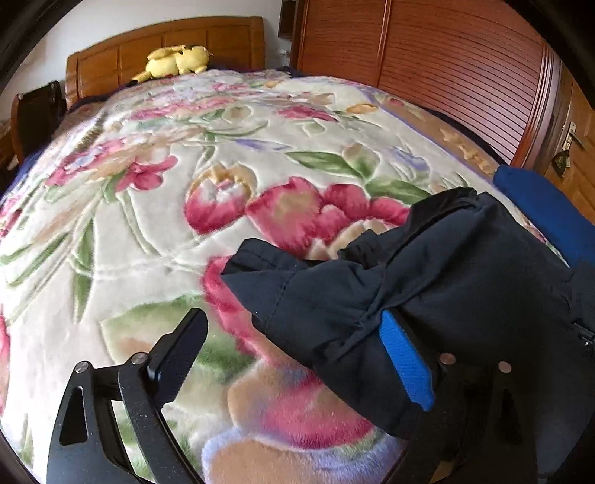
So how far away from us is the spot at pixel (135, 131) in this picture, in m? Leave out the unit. 0.388
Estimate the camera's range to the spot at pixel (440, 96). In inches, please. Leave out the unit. 21.0
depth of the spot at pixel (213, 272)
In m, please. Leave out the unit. 0.167
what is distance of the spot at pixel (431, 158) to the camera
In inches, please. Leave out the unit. 14.5
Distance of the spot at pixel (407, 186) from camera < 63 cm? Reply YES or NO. YES
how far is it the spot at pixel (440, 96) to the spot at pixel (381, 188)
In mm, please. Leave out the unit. 668
